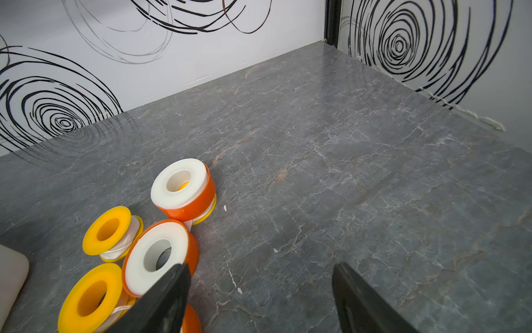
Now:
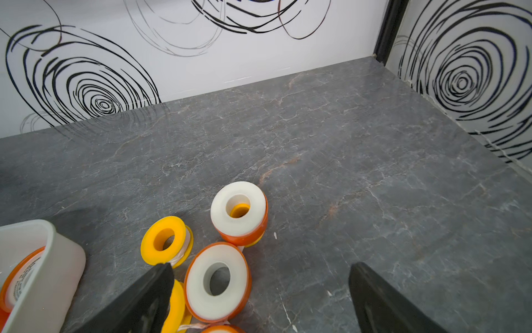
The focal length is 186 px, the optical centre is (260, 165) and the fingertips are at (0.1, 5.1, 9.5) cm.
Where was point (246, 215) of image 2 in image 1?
[186, 186]
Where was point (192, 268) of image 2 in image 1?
[133, 250]
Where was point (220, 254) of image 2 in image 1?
[162, 231]
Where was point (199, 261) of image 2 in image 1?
[141, 242]
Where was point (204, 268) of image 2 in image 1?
[145, 248]
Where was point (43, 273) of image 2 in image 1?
out of view
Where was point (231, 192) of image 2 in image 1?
[173, 170]
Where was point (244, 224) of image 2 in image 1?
[183, 195]
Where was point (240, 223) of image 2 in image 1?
[179, 195]
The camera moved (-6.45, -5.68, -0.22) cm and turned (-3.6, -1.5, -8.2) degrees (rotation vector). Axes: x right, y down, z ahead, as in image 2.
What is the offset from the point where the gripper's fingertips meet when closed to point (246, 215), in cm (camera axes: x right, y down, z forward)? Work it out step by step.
Match in image 1: (186, 186)
Lens distortion: small
Without the rotation = (186, 186) rotated by (3.6, 1.5, 8.2) degrees = (190, 164)
Shift in x = 190 − 246 = -56 px
Pixels from centre = 190 − 260 = -70 px
Depth = (focal length × move right − pixels from centre × move ahead) / shift = (186 × (-6.45) − (-70) × (-0.22)) / (-56) = (-1199.7 − 15.4) / (-56) = -1215.1 / (-56) = 21.7 cm
Right of the camera ≈ -1.6 cm
Down from the camera ≈ 5.4 cm
From the fingertips = (right, down, depth) − fingertips = (-1.6, 5.4, 21.7) − (0.1, 5.1, 9.5) = (-1.7, 0.3, 12.2) cm
Between the fingers? no
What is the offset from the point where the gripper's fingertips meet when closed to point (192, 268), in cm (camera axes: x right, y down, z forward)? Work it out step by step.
Match in image 1: (133, 250)
Lens distortion: small
Without the rotation = (133, 250) rotated by (3.6, 1.5, 8.2) degrees = (133, 217)
Shift in x = 133 − 192 = -59 px
Pixels from centre = 133 − 260 = -127 px
Depth = (focal length × move right − pixels from centre × move ahead) / shift = (186 × (-6.45) − (-127) × (-0.22)) / (-59) = (-1199.7 − 27.94) / (-59) = -1227.64 / (-59) = 20.8 cm
Right of the camera ≈ -7.6 cm
Down from the camera ≈ 10.6 cm
From the fingertips = (right, down, depth) − fingertips = (-7.6, 10.6, 20.8) − (0.1, 5.1, 9.5) = (-7.7, 5.5, 11.3) cm
Between the fingers? no
